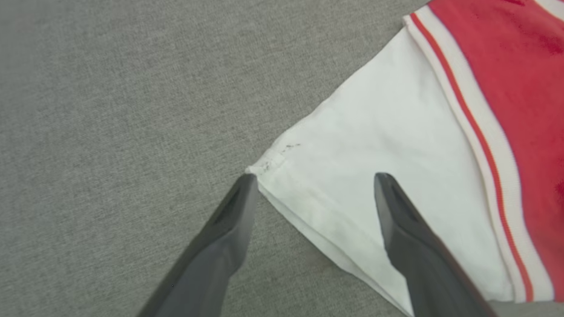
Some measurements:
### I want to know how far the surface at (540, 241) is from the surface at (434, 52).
11cm

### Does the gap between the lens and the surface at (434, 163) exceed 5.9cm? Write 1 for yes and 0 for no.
1

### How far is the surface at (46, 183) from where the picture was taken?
16cm

